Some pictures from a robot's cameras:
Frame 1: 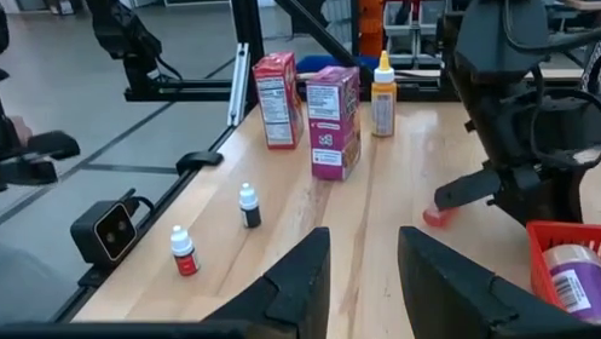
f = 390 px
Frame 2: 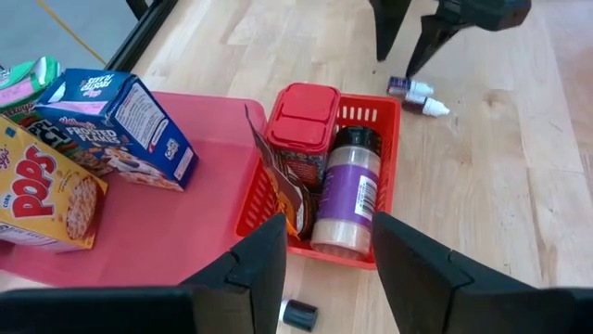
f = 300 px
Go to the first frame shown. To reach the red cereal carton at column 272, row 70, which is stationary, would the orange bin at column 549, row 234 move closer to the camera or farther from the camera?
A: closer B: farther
B: farther
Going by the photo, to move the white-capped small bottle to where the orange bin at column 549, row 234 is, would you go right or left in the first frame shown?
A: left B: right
B: right
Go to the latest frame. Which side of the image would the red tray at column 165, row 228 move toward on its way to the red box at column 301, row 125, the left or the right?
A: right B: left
A: right
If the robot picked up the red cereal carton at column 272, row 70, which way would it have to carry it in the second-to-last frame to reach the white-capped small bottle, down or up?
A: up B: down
B: down
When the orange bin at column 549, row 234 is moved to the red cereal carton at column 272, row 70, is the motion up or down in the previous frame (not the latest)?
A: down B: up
B: up
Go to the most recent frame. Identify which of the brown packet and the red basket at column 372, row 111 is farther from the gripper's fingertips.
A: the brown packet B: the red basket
B: the red basket
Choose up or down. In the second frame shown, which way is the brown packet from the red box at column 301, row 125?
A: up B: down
B: down
